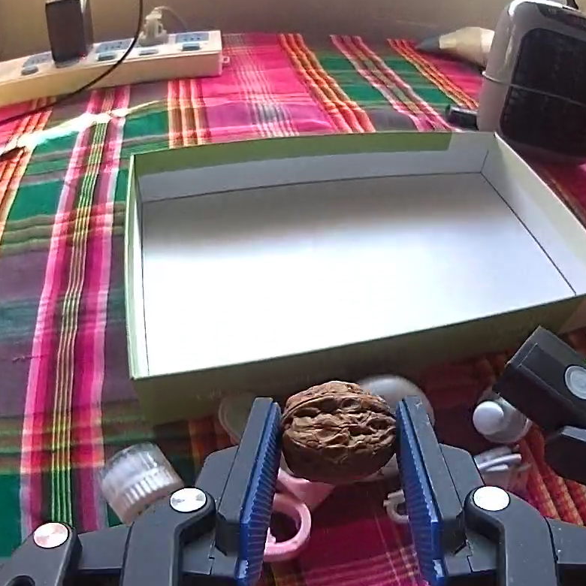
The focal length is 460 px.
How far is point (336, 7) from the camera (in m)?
0.543
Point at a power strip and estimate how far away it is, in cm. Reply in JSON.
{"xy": [187, 55], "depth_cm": 36.9}
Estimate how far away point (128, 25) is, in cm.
48.6
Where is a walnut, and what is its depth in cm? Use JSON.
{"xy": [337, 431], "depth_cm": 10.5}
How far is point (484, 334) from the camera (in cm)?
19.7
